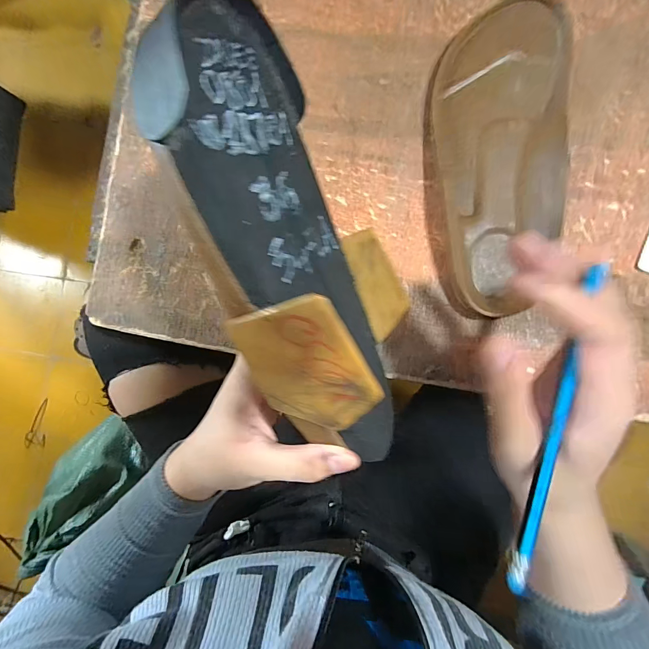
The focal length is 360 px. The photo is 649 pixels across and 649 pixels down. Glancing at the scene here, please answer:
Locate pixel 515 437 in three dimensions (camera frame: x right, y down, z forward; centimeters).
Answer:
(9.3, 5.7, 18.7)

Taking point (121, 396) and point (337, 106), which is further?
point (121, 396)

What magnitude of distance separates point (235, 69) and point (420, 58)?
216 millimetres

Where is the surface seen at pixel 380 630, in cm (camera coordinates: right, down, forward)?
(3.0, 17.0, 19.6)

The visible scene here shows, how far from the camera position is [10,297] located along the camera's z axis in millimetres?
872

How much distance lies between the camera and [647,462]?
83.7 centimetres

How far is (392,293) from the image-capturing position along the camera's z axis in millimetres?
219

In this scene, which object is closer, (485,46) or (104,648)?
(104,648)

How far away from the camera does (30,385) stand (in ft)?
2.913

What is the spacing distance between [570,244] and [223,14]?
11.12 inches

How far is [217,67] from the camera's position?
154mm

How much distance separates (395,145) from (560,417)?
0.238m

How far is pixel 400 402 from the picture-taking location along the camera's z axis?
0.475 metres

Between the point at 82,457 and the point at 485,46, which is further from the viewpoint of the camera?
the point at 82,457

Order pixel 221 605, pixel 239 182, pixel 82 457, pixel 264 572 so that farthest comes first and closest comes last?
pixel 82 457 → pixel 264 572 → pixel 221 605 → pixel 239 182

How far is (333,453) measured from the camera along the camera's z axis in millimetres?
192

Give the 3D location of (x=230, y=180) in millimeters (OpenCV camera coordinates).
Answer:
(-39, -58, 146)

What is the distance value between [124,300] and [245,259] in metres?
0.221

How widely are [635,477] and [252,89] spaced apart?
3.524 feet

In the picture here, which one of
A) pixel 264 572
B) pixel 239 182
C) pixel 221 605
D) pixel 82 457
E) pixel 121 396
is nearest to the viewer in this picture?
pixel 239 182

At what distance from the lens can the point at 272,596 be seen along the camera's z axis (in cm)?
20.2

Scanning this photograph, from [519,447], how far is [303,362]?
11.7cm

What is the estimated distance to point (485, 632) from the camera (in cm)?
21.0
